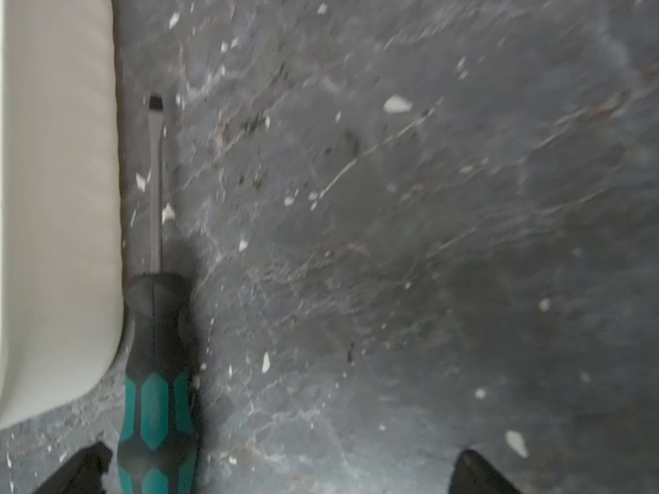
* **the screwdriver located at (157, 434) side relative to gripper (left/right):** Left.
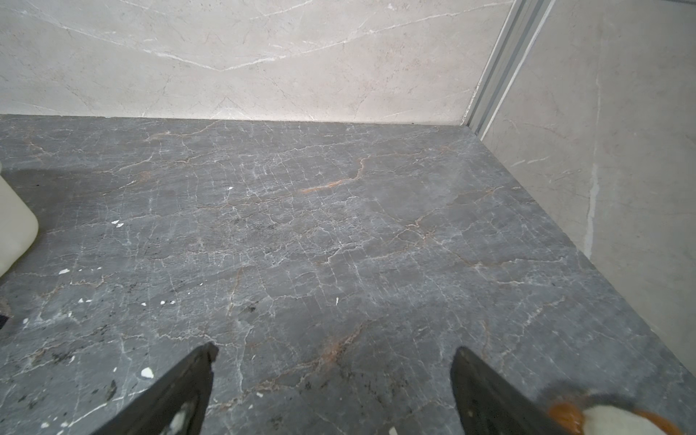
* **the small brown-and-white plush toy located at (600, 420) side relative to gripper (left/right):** Right.
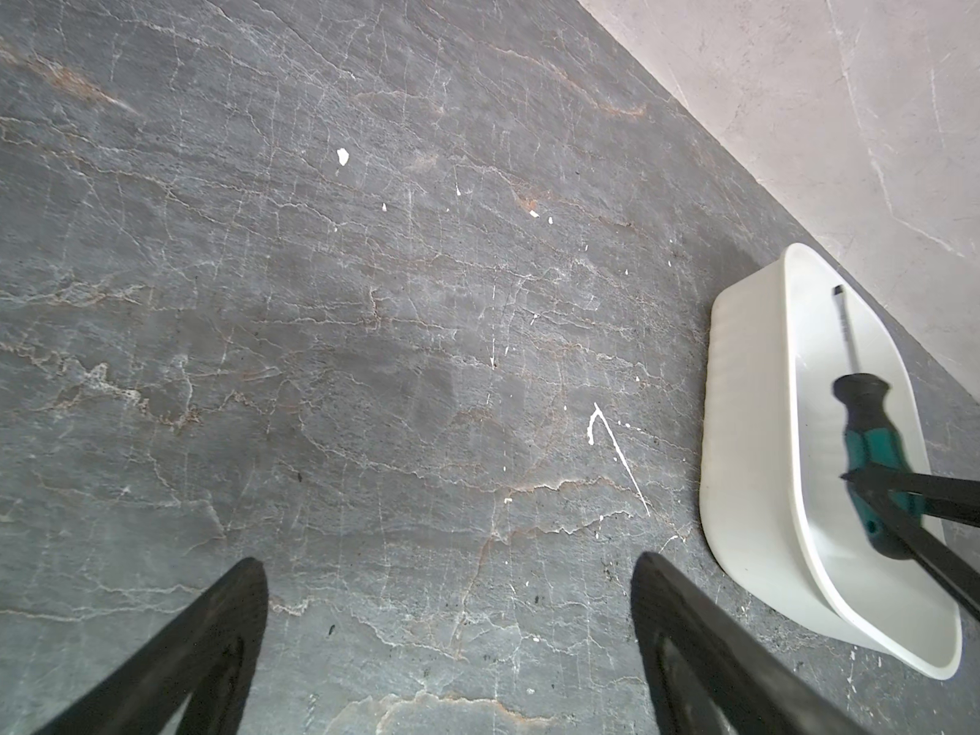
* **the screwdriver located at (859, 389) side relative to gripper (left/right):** Right.
